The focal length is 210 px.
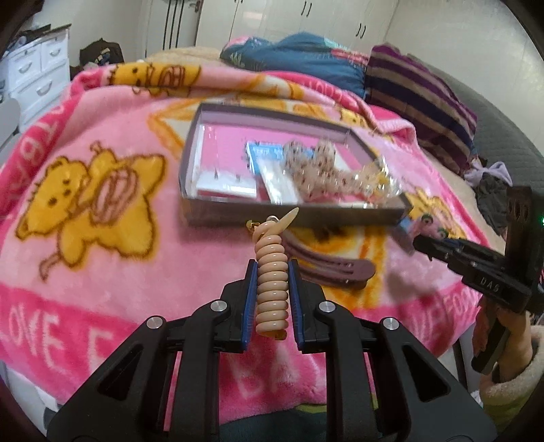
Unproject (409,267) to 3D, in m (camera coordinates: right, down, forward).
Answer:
(0.185, 0.068, 0.231)

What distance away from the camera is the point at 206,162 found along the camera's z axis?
25.3 cm

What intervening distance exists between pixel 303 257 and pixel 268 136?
0.23m

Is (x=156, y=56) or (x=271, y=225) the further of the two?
(x=156, y=56)

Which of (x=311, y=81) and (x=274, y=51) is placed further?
(x=274, y=51)

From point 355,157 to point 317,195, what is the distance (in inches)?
8.31

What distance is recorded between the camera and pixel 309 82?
511 millimetres

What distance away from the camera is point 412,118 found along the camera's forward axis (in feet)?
1.90

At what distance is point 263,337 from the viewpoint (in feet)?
0.46

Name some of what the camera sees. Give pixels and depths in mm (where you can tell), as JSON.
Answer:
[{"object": "blanket", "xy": [102, 272], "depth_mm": 132}, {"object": "beige spiral hair tie", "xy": [272, 289]}, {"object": "mauve flat hair clip", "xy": [337, 269], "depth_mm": 191}, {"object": "grey box", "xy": [218, 207], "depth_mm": 176}]

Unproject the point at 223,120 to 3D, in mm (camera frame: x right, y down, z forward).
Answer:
(-82, -166, 326)

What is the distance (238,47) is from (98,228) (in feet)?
3.04

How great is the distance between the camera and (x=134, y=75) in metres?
0.29

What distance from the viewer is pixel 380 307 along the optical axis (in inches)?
7.30

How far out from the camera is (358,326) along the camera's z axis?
65mm

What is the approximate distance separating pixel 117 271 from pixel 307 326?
0.16 meters

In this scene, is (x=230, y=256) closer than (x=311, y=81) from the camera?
Yes

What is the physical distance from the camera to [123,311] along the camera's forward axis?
12.2 centimetres
